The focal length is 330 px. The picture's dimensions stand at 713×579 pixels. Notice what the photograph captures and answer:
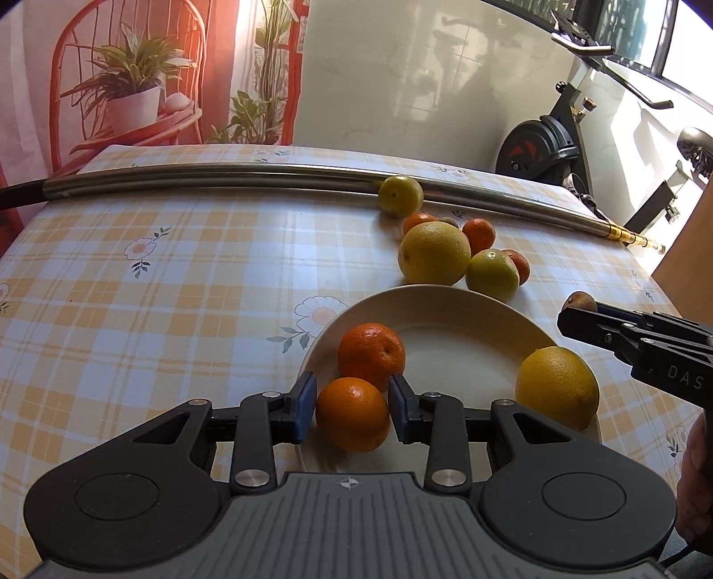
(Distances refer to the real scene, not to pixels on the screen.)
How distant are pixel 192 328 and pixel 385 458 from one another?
0.148 m

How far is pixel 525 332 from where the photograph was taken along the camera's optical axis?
0.224 meters

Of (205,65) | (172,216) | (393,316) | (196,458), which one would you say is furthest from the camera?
(205,65)

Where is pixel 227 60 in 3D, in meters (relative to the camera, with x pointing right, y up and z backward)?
(-0.323, 0.635, -0.664)

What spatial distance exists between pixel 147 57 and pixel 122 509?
0.769m

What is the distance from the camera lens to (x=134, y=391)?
6.55 inches

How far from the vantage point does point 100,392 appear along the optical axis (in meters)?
0.159

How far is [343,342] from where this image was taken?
17.8 cm

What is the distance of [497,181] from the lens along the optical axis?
0.500m

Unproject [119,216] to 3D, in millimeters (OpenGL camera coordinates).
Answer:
(-241, 89, -279)

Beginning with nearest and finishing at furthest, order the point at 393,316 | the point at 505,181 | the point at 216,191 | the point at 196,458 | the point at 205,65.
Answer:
the point at 196,458 < the point at 393,316 < the point at 216,191 < the point at 505,181 < the point at 205,65

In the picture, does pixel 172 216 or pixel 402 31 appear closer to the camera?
pixel 172 216

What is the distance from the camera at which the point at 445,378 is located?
0.208m

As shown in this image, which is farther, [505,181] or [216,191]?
[505,181]

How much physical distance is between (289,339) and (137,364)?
4.07 inches

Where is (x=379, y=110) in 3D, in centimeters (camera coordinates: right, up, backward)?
(12.4, 82.4, -126.4)

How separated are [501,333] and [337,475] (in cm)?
20.4

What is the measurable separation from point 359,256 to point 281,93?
0.969 meters

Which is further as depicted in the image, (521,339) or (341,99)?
(341,99)

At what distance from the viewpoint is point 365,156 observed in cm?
46.8

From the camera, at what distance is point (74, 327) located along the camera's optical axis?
0.183m

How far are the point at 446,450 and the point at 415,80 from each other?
1.505 metres

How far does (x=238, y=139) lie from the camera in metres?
0.890
